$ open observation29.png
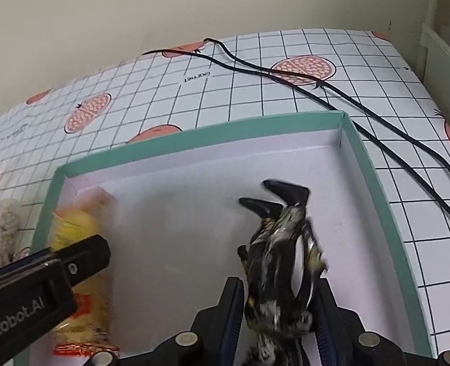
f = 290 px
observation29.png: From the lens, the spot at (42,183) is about 0.26m away.
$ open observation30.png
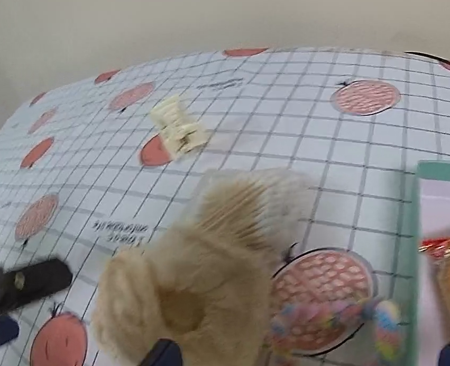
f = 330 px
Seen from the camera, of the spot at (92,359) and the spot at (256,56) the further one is the spot at (256,56).
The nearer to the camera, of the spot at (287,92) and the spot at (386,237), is the spot at (386,237).
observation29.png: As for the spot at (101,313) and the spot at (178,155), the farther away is the spot at (178,155).
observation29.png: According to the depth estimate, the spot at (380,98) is 0.23m from the camera.
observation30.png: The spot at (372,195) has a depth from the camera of 0.21m.
